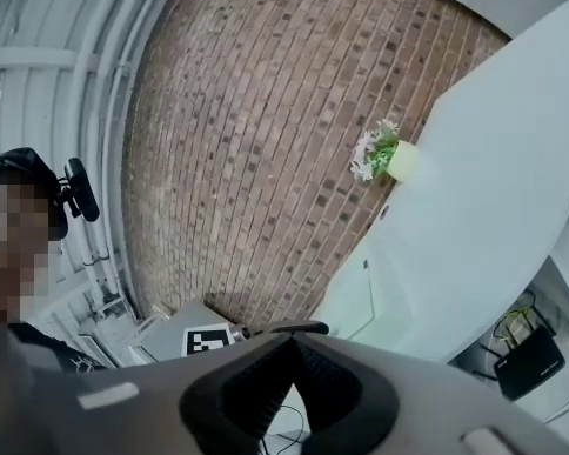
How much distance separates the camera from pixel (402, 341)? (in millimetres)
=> Roughly 194 mm.
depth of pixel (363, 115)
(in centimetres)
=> Estimated at 59.0 cm.
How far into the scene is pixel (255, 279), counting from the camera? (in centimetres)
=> Roughly 97.8 cm from the viewpoint.
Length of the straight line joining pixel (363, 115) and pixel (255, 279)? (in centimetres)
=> Looks like 93.9 cm.
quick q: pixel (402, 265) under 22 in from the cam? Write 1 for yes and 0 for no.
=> 1
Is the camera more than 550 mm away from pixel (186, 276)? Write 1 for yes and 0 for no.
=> 1
